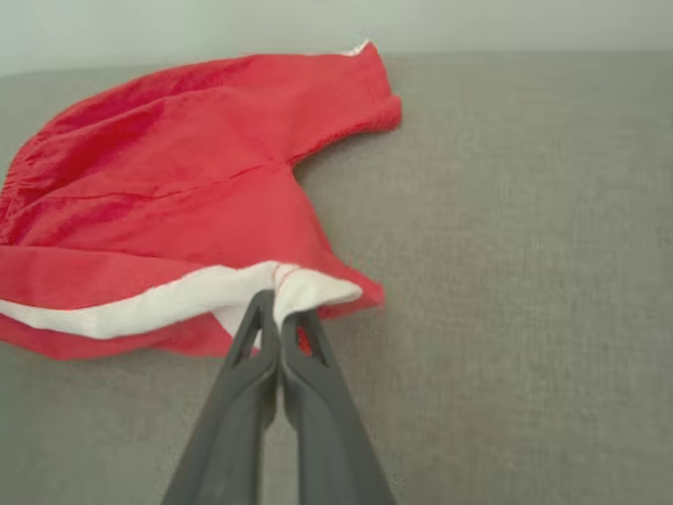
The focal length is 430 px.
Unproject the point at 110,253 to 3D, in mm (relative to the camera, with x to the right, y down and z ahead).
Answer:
(-136, 0, 244)

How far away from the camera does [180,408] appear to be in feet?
0.718

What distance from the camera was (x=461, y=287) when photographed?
235 mm

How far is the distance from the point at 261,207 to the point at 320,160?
0.068m

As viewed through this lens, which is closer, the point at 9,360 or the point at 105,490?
the point at 105,490

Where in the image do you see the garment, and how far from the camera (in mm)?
[172, 178], 298 mm

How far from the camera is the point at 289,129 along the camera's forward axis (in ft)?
1.018

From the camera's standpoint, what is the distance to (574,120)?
0.300 m

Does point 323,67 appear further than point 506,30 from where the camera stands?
No

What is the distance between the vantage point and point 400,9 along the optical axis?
1.581ft

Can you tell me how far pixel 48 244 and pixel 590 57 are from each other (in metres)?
0.419

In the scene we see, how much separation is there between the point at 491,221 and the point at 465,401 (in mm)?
108

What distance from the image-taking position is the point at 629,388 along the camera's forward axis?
0.198m

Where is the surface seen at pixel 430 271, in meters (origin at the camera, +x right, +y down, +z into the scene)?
(0.052, 0.011, 0.242)

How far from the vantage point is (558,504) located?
17.8cm

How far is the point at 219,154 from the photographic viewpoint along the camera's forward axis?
0.303 m

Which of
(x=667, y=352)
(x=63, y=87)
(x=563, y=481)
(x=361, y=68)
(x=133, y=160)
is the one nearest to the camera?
(x=563, y=481)

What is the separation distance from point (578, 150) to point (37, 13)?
0.673 metres
